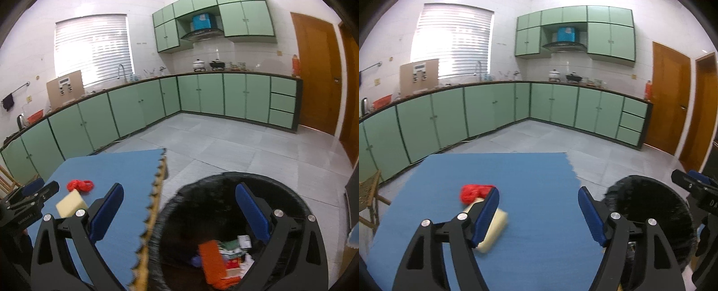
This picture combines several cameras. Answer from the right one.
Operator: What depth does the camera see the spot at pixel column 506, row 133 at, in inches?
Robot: 79.1 in
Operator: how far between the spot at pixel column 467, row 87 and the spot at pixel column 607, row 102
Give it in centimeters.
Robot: 191.6 cm
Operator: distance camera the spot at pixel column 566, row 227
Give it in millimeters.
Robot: 240 mm
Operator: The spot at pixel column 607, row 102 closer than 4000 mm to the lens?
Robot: Yes
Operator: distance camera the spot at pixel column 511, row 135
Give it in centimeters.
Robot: 195.9 cm
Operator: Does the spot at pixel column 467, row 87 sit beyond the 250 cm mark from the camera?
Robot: No
